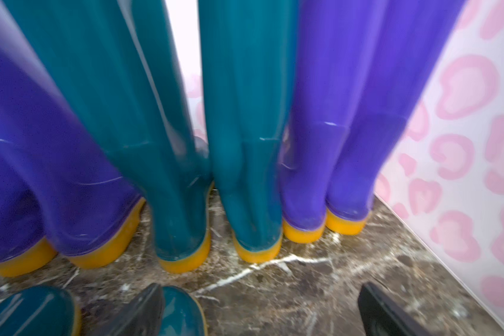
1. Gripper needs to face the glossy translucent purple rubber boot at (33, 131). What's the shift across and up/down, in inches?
left by 6.3, up by 2.1
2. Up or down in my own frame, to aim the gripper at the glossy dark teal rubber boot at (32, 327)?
down
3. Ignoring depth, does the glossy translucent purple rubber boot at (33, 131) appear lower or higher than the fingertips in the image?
higher
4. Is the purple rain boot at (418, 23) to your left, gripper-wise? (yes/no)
no
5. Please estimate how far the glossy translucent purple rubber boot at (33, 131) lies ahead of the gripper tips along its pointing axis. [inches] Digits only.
3.0
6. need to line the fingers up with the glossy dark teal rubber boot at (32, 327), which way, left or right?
left
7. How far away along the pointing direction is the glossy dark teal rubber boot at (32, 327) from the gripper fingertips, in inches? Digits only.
0.9
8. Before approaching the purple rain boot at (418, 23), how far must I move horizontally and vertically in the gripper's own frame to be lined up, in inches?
right by 3.9, up by 4.5
